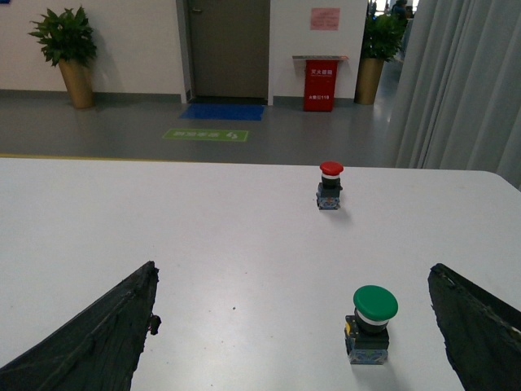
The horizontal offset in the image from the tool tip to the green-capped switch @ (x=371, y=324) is eight centimetres to the right.
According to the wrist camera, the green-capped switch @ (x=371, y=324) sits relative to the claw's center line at sixteen centimetres down.
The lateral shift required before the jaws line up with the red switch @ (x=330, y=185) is ten centimetres to the right.
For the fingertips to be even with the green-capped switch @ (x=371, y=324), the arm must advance ten centimetres.
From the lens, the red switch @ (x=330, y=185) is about fifty-two centimetres away.
